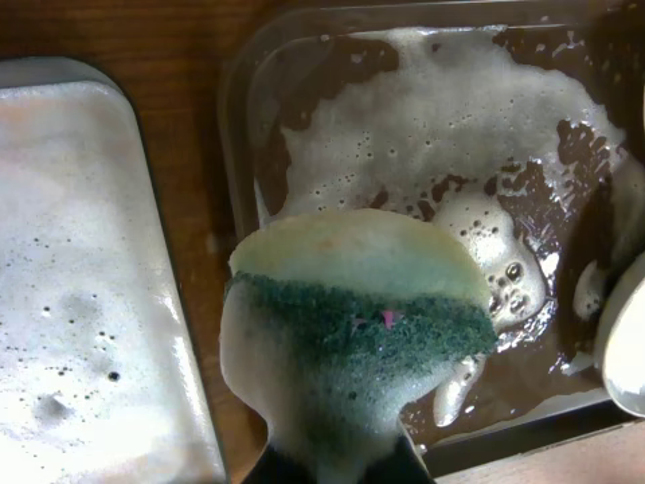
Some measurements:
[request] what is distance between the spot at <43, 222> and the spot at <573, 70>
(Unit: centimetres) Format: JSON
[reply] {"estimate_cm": 29.1}
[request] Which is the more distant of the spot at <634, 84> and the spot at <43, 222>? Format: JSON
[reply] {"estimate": "spot at <634, 84>"}
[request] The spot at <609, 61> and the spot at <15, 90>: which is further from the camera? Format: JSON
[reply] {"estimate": "spot at <609, 61>"}
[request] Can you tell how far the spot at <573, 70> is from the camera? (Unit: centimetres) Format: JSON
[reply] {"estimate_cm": 24.2}
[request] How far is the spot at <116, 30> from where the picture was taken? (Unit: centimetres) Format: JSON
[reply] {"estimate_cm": 19.6}
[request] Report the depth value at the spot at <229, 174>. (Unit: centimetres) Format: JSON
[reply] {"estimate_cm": 22.3}
